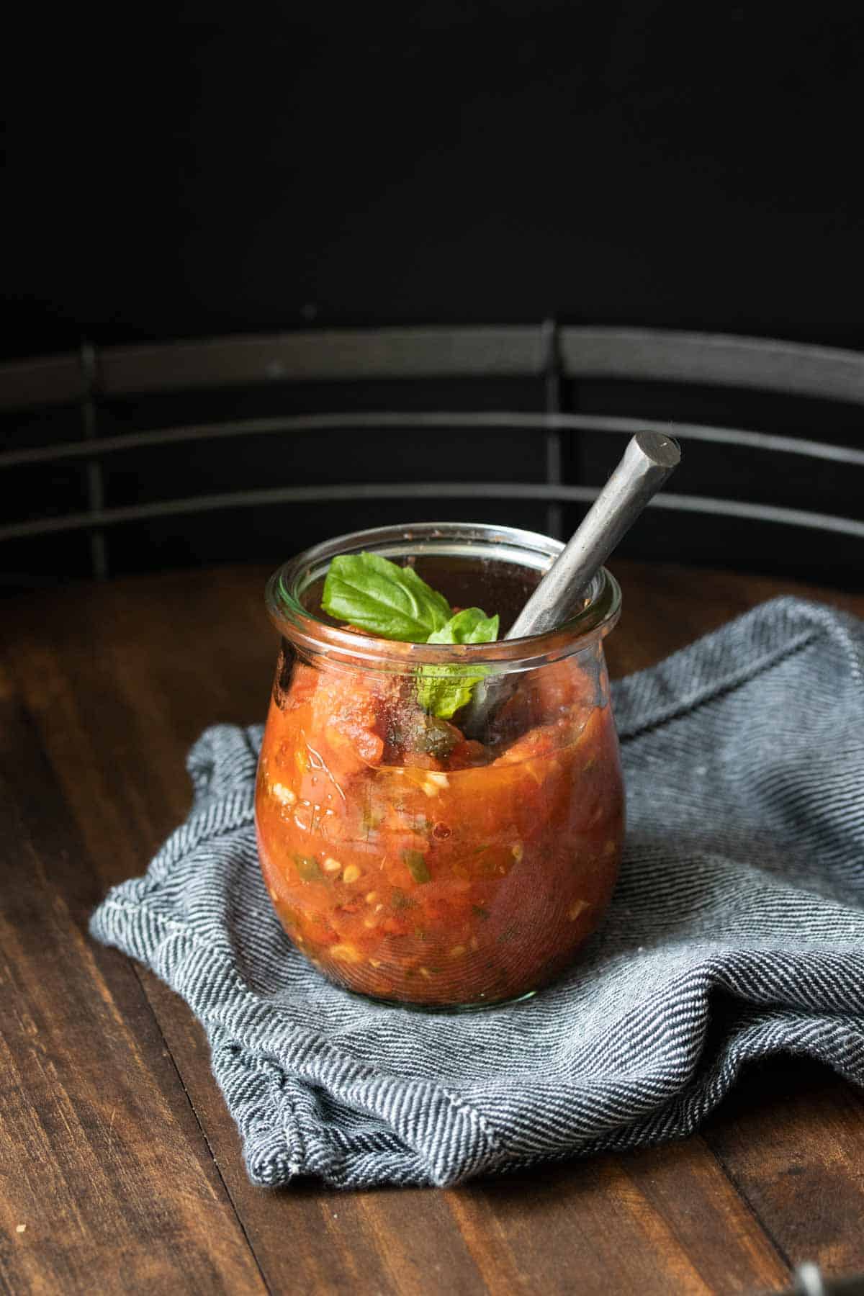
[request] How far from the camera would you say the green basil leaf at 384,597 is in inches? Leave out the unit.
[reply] 18.4
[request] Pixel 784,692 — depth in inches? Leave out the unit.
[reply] 22.3
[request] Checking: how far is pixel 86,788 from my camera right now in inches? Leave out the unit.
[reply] 22.3
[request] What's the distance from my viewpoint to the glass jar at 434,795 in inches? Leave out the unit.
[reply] 17.6
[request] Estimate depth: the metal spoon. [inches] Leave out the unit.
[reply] 17.9
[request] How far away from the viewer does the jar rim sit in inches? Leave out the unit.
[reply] 19.7
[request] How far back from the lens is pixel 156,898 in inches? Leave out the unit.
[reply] 20.0
